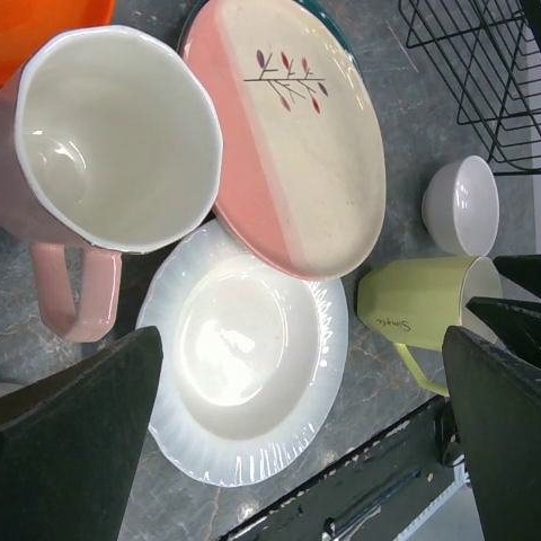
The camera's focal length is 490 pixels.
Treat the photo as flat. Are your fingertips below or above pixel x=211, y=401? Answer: Above
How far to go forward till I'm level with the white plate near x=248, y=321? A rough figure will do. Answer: 0.12 m
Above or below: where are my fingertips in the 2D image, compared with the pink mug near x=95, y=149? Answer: Below
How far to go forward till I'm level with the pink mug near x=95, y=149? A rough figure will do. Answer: 0.13 m
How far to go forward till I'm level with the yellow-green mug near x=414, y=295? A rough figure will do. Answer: 0.16 m
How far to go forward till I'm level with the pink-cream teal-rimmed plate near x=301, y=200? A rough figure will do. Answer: 0.18 m
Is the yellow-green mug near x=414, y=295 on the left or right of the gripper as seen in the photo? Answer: Right
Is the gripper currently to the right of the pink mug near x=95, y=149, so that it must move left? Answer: Yes
